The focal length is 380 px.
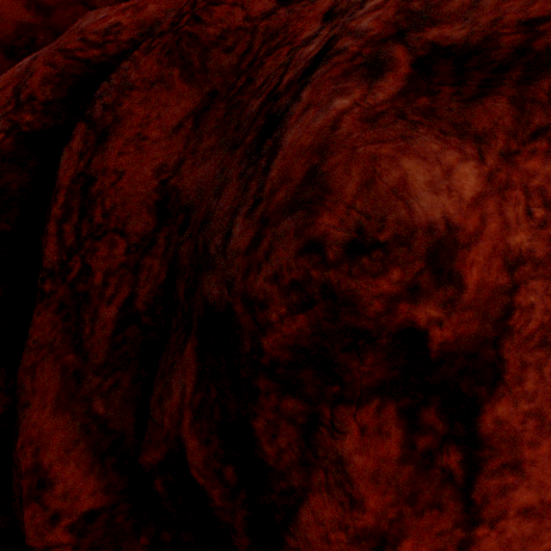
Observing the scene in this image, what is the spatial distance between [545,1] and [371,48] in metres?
0.68

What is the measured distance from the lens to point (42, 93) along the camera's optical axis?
2.77m

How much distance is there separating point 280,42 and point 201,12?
63 cm

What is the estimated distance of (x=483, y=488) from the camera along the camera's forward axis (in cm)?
140

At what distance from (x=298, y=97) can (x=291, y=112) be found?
115 millimetres

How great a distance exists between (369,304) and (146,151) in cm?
175

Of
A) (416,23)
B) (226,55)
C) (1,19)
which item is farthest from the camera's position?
(1,19)

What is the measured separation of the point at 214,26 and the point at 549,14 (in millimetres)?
1913

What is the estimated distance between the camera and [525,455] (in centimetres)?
139

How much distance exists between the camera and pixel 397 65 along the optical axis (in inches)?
66.8

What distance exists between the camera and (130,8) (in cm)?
315

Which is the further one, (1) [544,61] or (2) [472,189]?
(1) [544,61]

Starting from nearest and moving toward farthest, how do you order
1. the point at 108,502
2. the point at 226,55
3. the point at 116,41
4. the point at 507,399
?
the point at 507,399
the point at 108,502
the point at 226,55
the point at 116,41

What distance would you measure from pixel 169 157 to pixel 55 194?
80cm

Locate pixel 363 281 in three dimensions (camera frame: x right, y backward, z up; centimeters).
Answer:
(29, -126, -2)

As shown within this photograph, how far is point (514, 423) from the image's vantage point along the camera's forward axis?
137 centimetres

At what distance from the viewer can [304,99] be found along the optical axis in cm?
171

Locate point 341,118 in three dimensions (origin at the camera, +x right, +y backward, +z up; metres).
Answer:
(0.25, -1.45, 0.59)

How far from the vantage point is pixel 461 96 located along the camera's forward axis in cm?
149

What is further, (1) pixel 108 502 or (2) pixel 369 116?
(1) pixel 108 502

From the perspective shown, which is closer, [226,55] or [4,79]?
[226,55]

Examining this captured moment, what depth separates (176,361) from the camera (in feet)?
5.90

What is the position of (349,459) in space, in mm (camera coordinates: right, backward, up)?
(274, -1444, -686)
